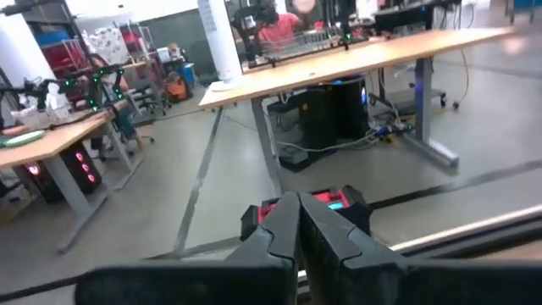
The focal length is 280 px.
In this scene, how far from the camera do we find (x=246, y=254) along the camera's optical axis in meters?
0.06

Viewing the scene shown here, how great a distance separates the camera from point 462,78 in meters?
3.19

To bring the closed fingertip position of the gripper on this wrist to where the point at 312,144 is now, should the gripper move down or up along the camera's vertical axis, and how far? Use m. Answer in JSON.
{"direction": "up", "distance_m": 0.105}

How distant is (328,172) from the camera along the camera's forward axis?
6.845 feet

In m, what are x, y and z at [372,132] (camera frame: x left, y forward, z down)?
(-0.866, 2.401, -0.199)

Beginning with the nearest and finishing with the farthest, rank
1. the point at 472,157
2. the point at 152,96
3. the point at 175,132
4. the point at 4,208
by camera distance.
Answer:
the point at 472,157 < the point at 4,208 < the point at 175,132 < the point at 152,96

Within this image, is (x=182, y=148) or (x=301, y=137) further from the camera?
(x=182, y=148)

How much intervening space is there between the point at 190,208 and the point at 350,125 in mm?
1504

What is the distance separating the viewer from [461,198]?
1.55m

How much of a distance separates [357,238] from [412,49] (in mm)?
1866

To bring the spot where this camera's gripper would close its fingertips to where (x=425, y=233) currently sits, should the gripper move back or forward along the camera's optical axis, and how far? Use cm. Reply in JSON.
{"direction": "forward", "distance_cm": 127.8}

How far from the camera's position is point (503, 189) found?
5.059ft

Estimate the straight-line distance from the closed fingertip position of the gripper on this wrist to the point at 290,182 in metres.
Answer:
1.98

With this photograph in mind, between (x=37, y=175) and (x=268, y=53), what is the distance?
93.67 inches

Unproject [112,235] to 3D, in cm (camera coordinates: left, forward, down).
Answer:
(115.2, 194.5, 57.6)

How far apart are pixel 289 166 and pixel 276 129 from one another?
320mm

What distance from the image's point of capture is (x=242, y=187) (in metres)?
2.16

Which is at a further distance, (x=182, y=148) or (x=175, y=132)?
(x=175, y=132)

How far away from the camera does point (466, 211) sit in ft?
4.78

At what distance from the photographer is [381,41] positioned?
6.919ft

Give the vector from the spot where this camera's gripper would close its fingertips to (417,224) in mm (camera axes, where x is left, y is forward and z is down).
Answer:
(-759, 1340, 347)

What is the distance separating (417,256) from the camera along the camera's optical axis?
0.892ft

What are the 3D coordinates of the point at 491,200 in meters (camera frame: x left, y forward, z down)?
(-1.194, 1.484, 0.246)

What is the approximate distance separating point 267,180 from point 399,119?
1.34 meters

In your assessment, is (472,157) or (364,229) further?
(472,157)

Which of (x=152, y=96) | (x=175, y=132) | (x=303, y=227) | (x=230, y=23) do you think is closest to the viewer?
(x=303, y=227)

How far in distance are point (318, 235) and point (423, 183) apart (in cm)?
191.8
